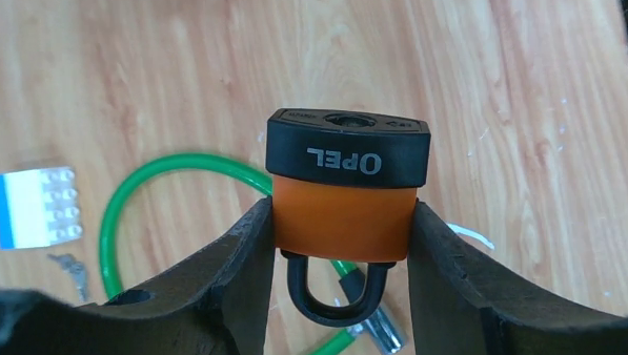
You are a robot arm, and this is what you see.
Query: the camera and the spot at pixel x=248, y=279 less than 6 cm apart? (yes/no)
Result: no
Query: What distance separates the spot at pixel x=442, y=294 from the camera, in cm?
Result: 9.3 cm
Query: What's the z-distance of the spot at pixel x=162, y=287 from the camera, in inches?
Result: 3.2 in
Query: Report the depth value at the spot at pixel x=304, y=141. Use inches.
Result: 4.9 in
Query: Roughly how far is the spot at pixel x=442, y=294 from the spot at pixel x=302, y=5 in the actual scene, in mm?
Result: 268 mm
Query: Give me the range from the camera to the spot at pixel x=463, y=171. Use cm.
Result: 28.7 cm
